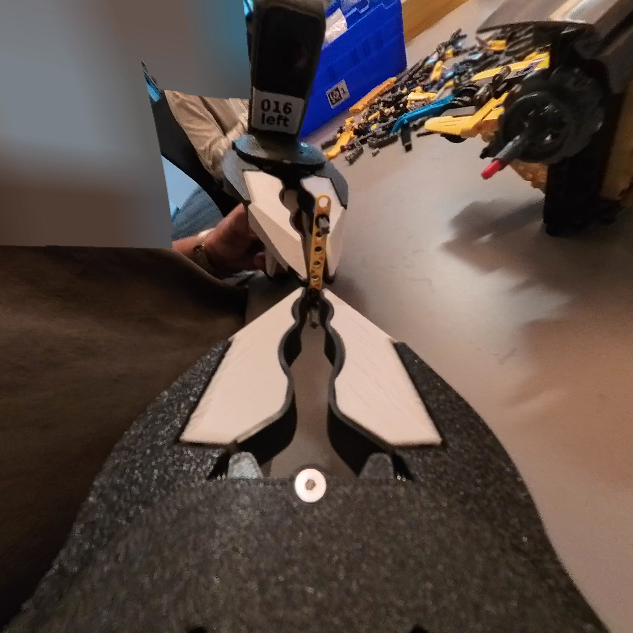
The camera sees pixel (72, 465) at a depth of 14.8 cm.
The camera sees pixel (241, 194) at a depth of 17.0 cm.
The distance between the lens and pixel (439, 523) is 4.7 cm.
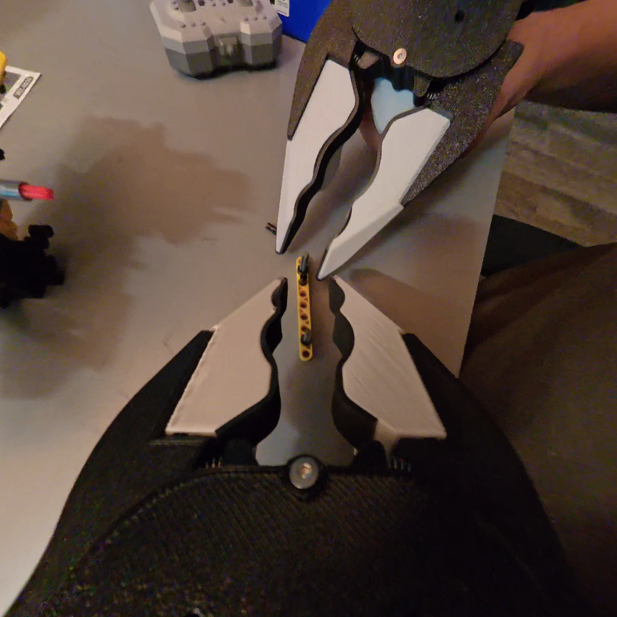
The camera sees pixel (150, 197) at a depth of 19.3 cm.
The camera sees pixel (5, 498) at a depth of 13.0 cm.
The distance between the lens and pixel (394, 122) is 12.9 cm.
